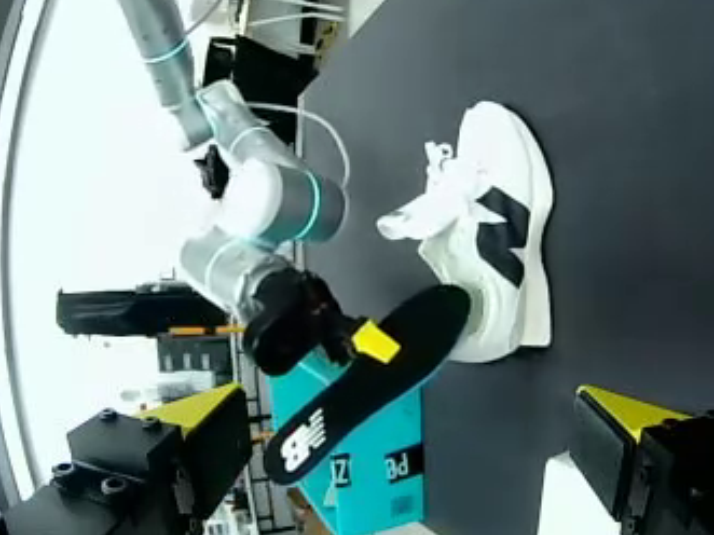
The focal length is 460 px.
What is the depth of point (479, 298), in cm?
45.1
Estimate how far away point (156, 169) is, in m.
3.058
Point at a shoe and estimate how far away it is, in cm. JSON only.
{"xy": [482, 212], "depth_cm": 46.4}
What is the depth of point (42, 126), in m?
2.590
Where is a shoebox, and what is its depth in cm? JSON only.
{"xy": [365, 490], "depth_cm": 62.3}
